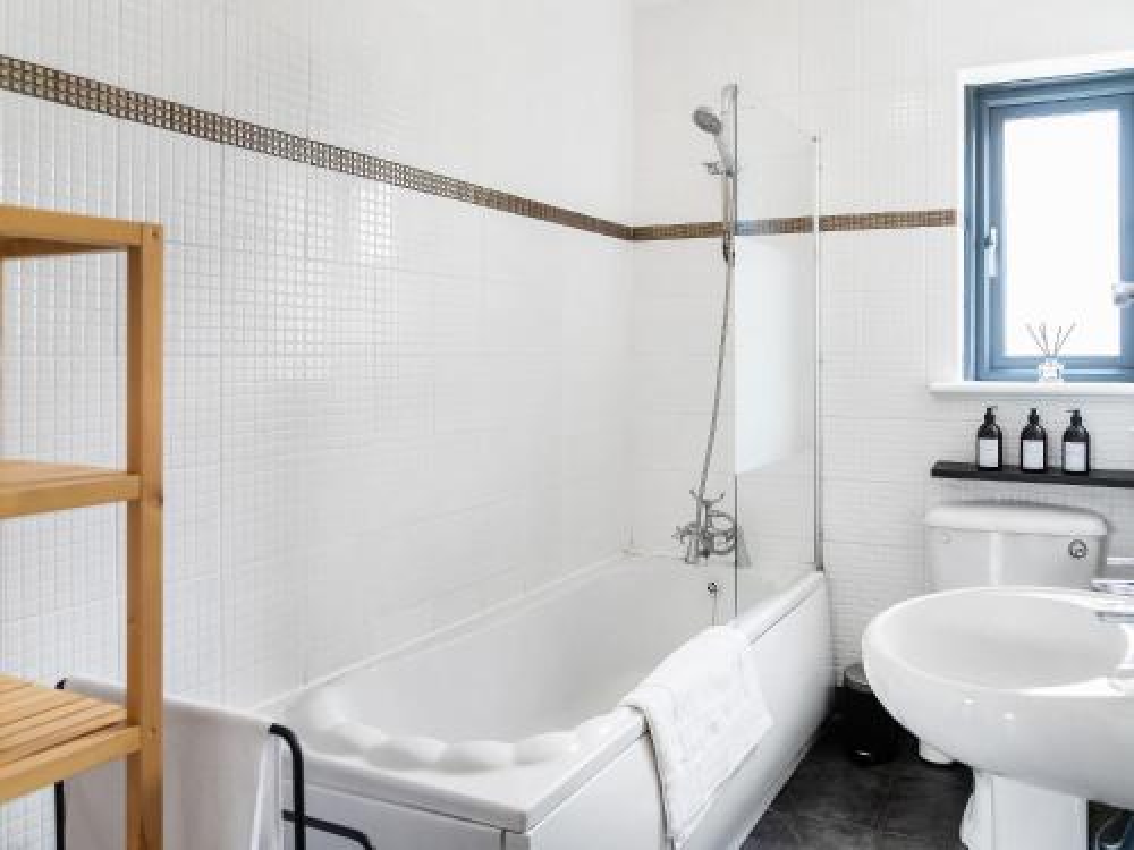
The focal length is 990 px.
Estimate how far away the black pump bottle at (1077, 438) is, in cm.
273.4
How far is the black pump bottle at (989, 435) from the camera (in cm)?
284.2
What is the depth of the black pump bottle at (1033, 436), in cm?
278.4
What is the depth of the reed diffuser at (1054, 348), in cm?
300.0
